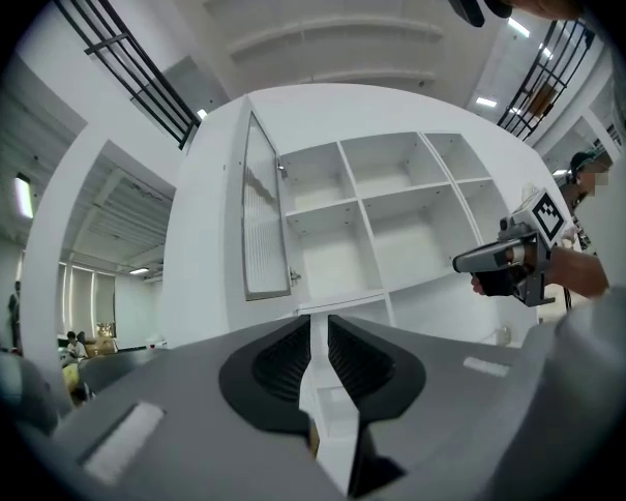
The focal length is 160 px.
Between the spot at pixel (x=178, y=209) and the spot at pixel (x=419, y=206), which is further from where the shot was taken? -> the spot at pixel (x=178, y=209)
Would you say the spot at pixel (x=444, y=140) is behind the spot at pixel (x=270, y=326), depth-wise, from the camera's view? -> yes
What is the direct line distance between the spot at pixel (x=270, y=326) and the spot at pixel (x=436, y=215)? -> about 81.2 centimeters
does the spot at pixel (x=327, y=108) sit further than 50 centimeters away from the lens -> yes
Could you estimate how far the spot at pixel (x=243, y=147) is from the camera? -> about 31.6 centimeters
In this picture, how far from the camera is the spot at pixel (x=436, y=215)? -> about 60.1 centimeters
